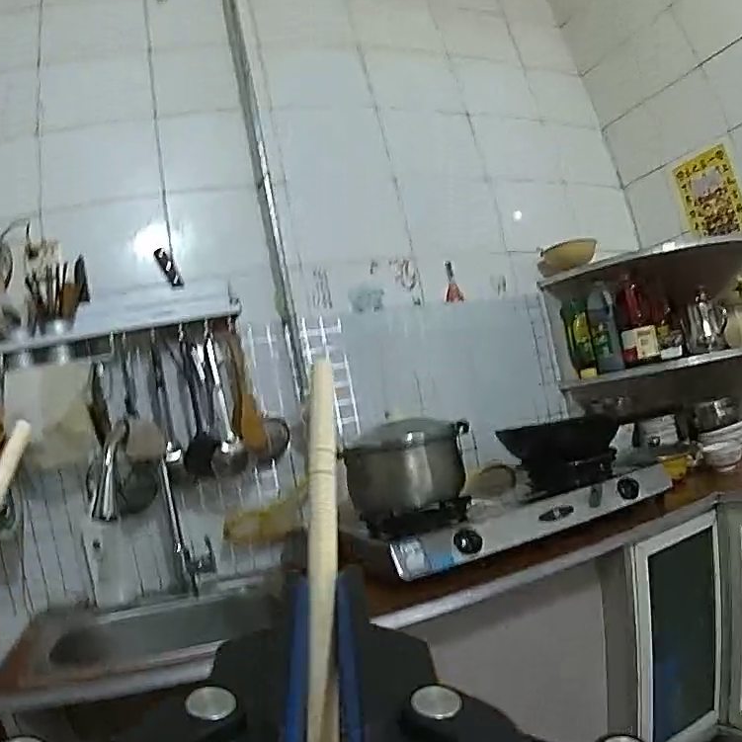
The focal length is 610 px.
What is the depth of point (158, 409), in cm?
135.1
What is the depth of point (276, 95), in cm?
158.1
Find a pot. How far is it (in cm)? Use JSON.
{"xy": [401, 466], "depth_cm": 117.3}
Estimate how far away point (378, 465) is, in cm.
118.7
